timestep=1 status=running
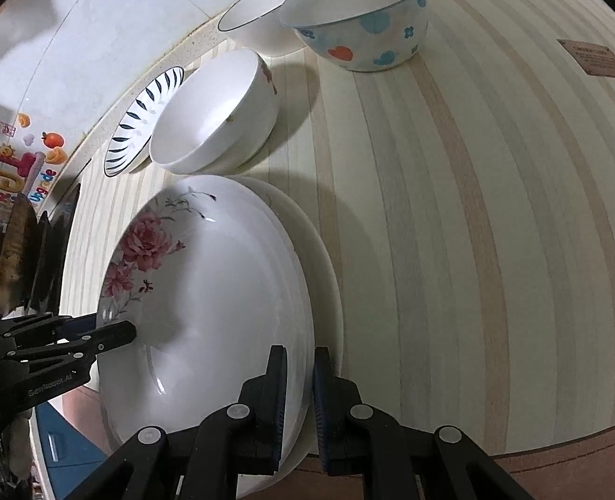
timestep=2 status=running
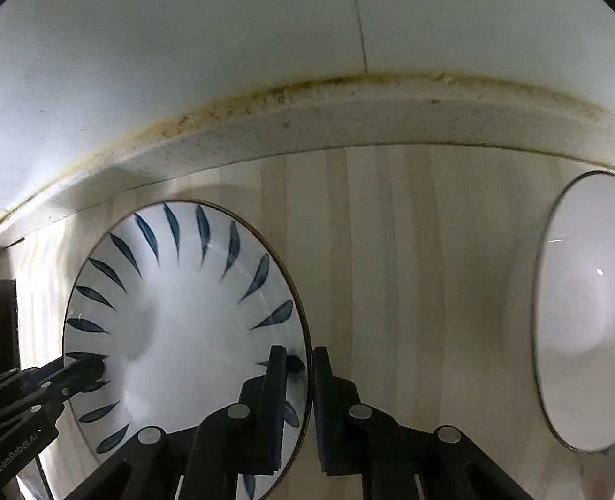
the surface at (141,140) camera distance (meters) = 0.13
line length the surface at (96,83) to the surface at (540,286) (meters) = 0.23
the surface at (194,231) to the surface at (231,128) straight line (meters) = 0.06
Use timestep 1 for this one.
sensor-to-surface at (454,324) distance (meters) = 0.13
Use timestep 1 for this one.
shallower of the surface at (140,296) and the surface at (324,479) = surface at (324,479)
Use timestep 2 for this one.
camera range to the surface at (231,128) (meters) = 0.13
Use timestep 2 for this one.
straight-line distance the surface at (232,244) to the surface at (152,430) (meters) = 0.10
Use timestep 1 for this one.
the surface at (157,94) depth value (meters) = 0.36
